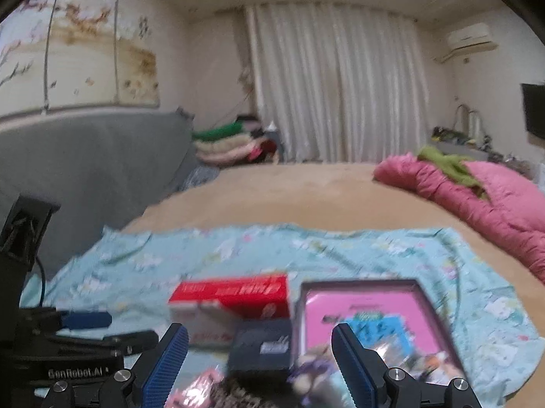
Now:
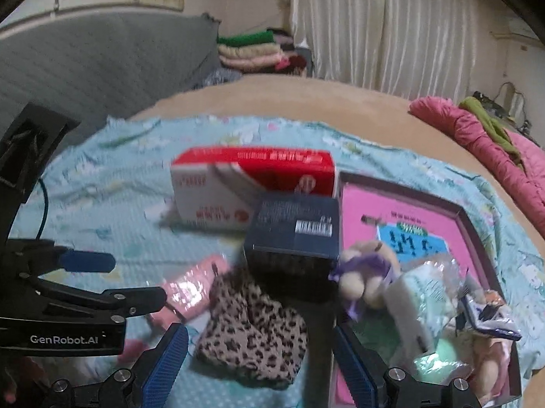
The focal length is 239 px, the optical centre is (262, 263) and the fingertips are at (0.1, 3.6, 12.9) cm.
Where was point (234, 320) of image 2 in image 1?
out of view
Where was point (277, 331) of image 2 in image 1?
out of view
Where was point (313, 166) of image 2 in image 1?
[272, 295]
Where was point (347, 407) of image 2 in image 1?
out of view
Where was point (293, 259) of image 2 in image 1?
[261, 372]
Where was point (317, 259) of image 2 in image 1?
[276, 370]
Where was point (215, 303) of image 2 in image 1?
[214, 403]
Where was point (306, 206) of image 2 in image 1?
[269, 330]
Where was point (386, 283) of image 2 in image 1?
[325, 380]
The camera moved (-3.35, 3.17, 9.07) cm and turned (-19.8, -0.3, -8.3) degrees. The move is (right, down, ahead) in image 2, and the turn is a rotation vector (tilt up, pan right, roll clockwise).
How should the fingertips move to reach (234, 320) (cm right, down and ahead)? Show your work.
Same point in image 1: out of view, so can't triangulate
Depth by eye ≈ 18.3 cm
Right of the camera = (x − centre x) × depth / focal length = (234 − 262) × 18.3 / 239 = -2.1 cm
Down from the camera = (y − centre y) × depth / focal length = (320 − 263) × 18.3 / 239 = 4.4 cm
Offset = (right, down, depth) − fingertips = (-2.1, 4.4, 18.3) − (0.1, 3.6, 12.9) = (-2.2, 0.8, 5.4) cm
Between the fingers? no
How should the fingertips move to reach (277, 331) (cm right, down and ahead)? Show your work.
Same point in image 1: out of view, so can't triangulate
Depth by eye ≈ 18.2 cm
Right of the camera = (x − centre x) × depth / focal length = (277 − 262) × 18.2 / 239 = 1.1 cm
Down from the camera = (y − centre y) × depth / focal length = (331 − 263) × 18.2 / 239 = 5.2 cm
Offset = (right, down, depth) − fingertips = (1.1, 5.2, 18.2) − (0.1, 3.6, 12.9) = (1.0, 1.6, 5.3) cm
Between the fingers? no
